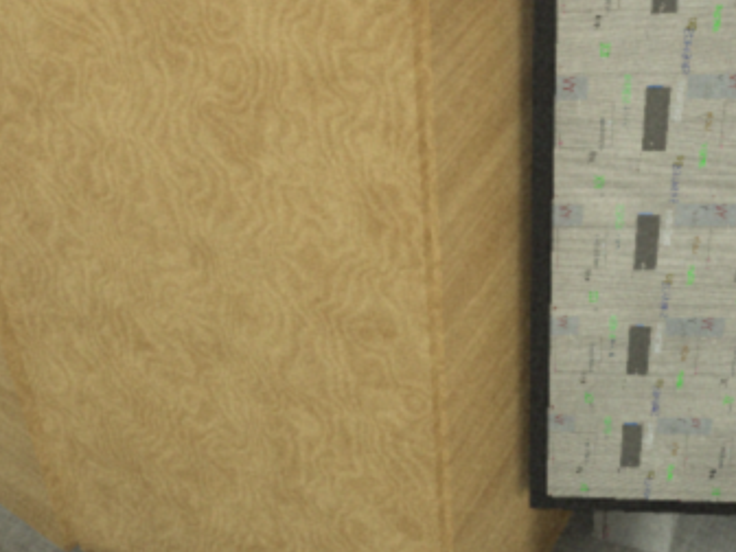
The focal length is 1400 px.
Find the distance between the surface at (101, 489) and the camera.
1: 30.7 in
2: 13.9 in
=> 1
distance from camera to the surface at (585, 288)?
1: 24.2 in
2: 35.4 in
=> 1
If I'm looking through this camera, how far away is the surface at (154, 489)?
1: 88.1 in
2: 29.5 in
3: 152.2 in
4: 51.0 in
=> 2
